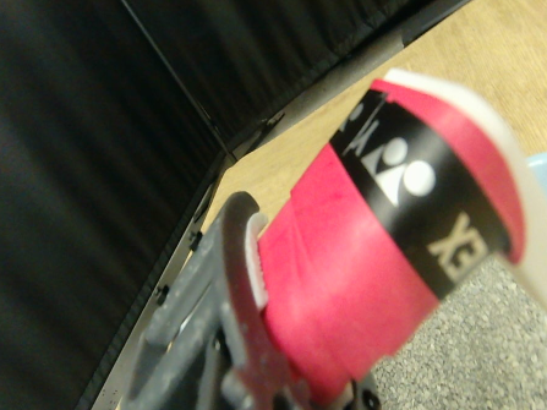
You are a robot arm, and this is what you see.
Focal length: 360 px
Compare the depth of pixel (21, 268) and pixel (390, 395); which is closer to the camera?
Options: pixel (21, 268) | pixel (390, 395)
pixel (390, 395)

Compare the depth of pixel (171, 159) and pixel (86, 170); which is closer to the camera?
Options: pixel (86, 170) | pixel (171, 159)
pixel (86, 170)

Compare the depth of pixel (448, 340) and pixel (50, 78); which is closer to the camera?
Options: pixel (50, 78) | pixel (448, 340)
pixel (448, 340)

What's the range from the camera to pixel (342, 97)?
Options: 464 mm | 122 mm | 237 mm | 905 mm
464 mm

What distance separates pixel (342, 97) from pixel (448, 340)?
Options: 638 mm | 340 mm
340 mm

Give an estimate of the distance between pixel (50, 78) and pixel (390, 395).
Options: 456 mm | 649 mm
456 mm

